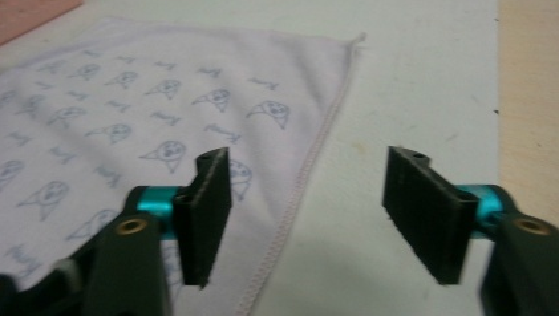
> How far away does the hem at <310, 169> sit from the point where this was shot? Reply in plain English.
The z-distance from the camera to the hem at <310, 169> is 0.167 metres.
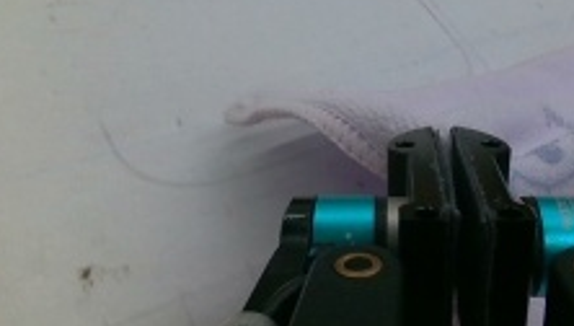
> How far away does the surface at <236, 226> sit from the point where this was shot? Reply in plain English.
The z-distance from the camera to the surface at <236, 226> is 0.177 metres.
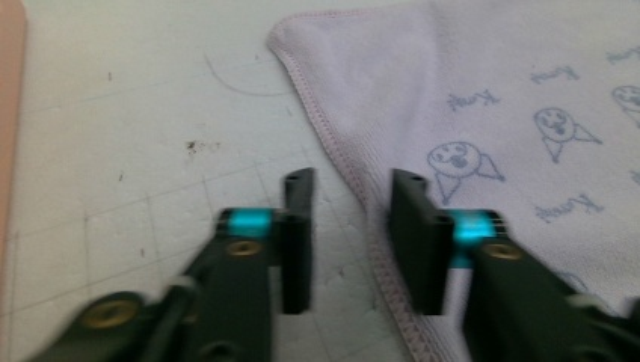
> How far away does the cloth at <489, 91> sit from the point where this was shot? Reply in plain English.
The z-distance from the camera to the cloth at <489, 91> is 0.159 metres.
